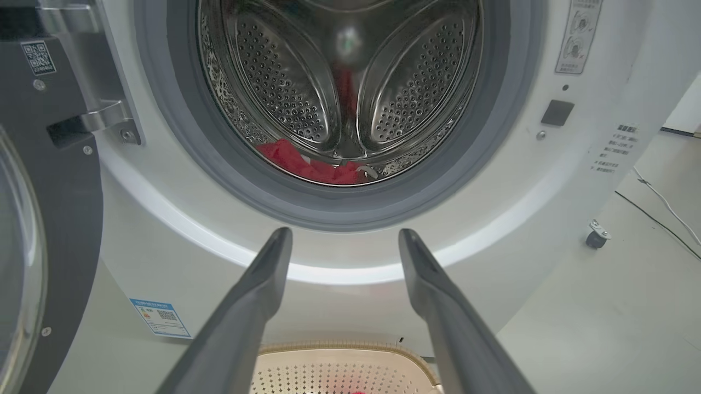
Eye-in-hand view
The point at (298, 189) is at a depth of 30 cm.
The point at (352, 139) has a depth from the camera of 64 cm.
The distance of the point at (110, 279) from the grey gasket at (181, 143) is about 31 cm.
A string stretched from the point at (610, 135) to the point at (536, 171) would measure 6 cm.
